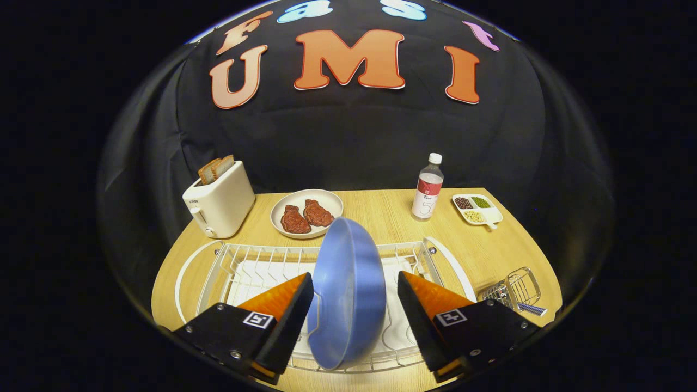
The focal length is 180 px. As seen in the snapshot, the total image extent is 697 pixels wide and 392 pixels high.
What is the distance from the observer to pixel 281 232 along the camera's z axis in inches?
15.32

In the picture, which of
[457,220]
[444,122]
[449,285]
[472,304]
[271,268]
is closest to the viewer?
[472,304]

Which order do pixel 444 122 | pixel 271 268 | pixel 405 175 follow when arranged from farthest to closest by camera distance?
pixel 405 175 > pixel 444 122 > pixel 271 268

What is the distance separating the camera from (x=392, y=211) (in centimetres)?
49.5

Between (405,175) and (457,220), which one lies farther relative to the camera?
(405,175)

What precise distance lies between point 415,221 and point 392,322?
30.5 centimetres

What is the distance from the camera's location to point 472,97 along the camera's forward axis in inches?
16.65

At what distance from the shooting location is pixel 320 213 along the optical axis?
46.4cm

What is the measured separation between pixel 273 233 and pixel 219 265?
0.624 ft

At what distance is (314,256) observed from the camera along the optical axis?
1.164 feet

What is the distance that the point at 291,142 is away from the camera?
0.570 meters

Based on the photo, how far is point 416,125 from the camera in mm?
523

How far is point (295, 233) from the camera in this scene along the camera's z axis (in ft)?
1.303

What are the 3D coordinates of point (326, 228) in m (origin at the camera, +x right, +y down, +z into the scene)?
(-0.063, 0.065, 0.396)

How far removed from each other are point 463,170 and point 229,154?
97.6cm

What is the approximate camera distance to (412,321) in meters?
0.088

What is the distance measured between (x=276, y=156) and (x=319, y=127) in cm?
20.4

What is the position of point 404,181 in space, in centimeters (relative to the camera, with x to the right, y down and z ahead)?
(19.5, -9.3, 66.1)

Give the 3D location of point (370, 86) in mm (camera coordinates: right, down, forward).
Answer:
(54, -418, 443)

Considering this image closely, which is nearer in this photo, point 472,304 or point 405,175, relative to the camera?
point 472,304

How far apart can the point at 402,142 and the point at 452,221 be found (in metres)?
0.341

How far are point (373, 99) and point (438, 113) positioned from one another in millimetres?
233

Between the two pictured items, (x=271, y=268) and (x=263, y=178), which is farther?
(x=263, y=178)
